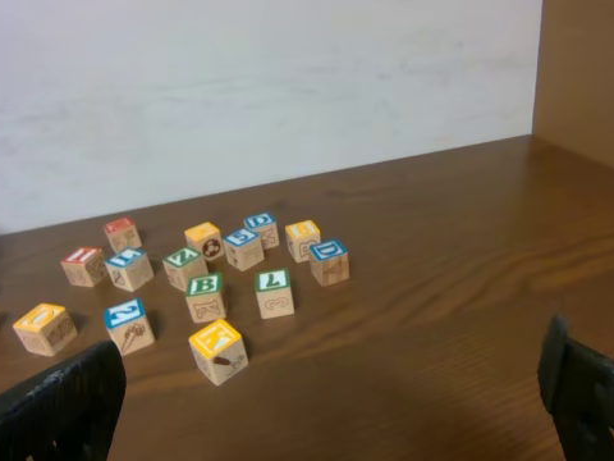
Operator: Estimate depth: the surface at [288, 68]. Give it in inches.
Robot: Around 22.3 inches.
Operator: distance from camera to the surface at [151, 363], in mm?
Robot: Around 340 millimeters.
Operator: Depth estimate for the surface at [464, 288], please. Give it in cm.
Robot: Around 37.4 centimeters.
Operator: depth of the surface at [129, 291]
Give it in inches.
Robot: Around 16.8 inches.
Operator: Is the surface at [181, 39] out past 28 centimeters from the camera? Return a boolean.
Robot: True
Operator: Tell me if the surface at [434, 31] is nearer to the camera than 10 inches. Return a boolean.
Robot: False
